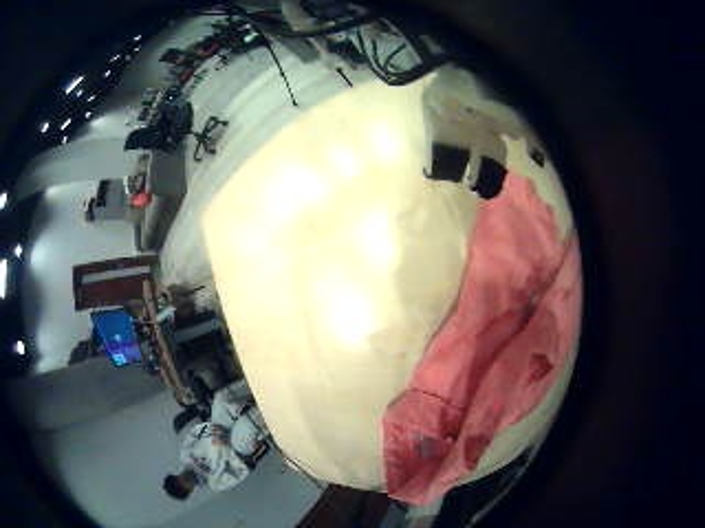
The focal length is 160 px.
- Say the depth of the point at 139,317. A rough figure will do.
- 41 inches
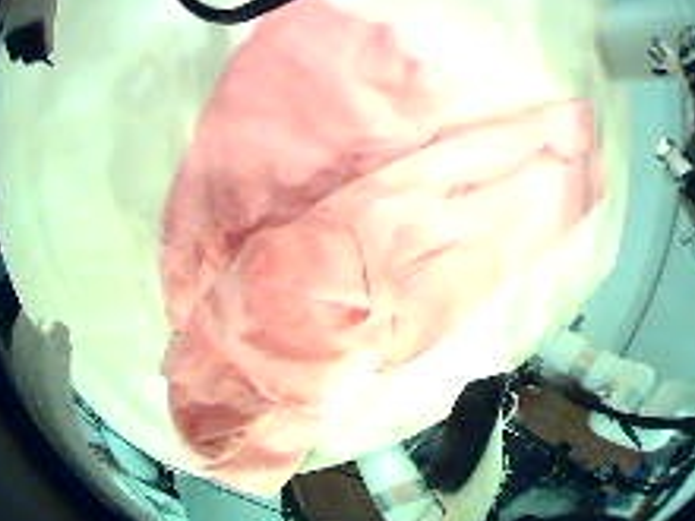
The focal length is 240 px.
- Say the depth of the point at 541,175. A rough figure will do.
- 8 inches
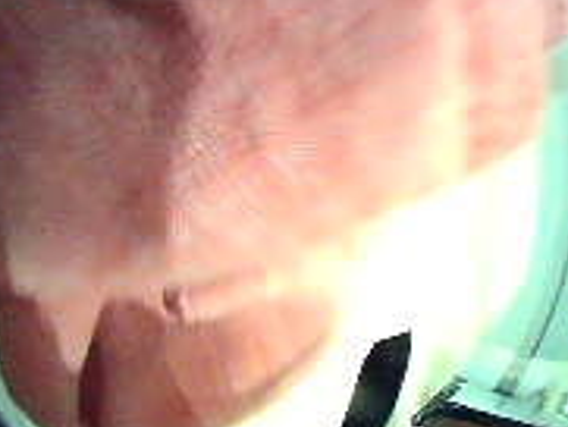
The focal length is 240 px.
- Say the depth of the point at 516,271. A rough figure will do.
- 16 inches
